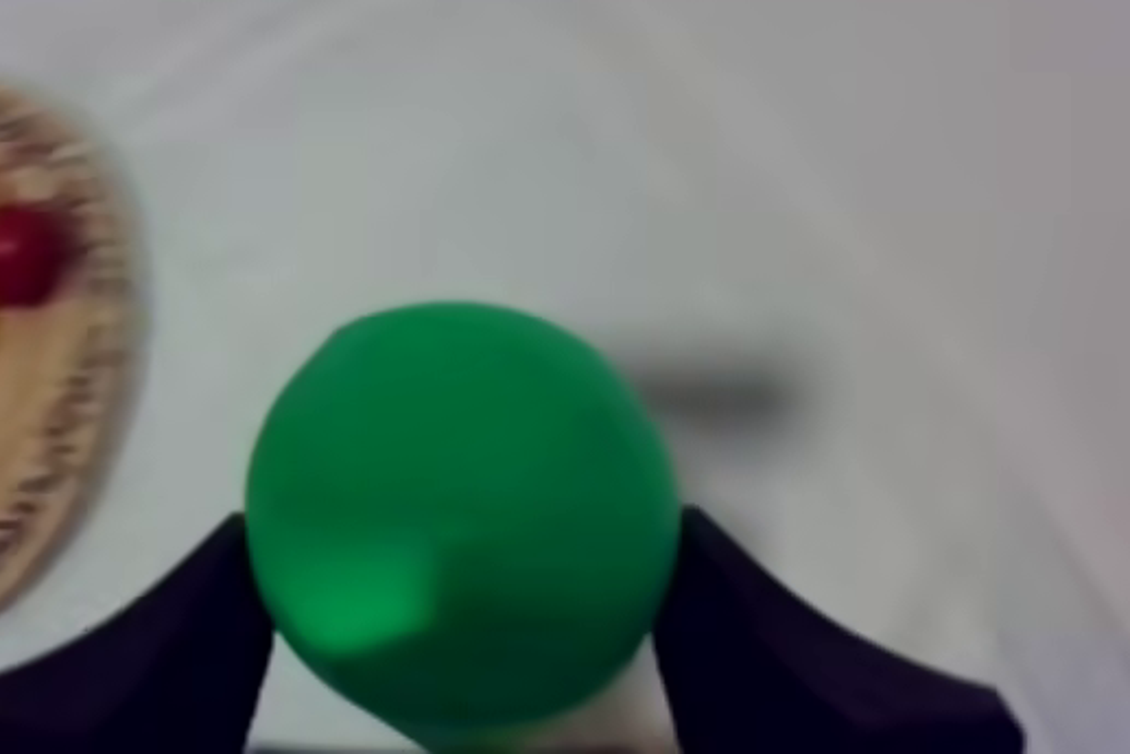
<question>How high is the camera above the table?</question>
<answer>35.4 cm</answer>
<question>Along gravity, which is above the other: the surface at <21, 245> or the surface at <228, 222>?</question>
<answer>the surface at <21, 245></answer>
